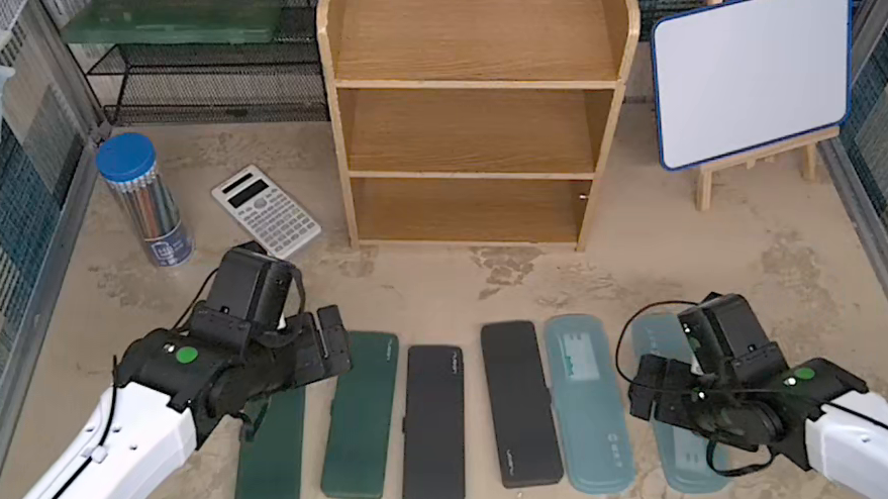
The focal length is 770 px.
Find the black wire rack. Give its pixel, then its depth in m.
(137, 84), 1.209 m
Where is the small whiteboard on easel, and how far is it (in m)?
(733, 78), 1.005 m
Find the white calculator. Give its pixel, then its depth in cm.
(249, 194), 112.2 cm
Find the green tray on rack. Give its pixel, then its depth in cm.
(104, 17), 100.9 cm
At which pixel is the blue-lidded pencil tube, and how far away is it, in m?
(128, 160), 0.908 m
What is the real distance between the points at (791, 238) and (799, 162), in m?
0.126
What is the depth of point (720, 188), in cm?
111.2
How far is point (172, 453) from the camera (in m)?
0.527
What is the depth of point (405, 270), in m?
1.052
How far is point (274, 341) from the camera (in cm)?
67.2
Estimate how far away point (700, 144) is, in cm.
103.3
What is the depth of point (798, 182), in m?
1.138
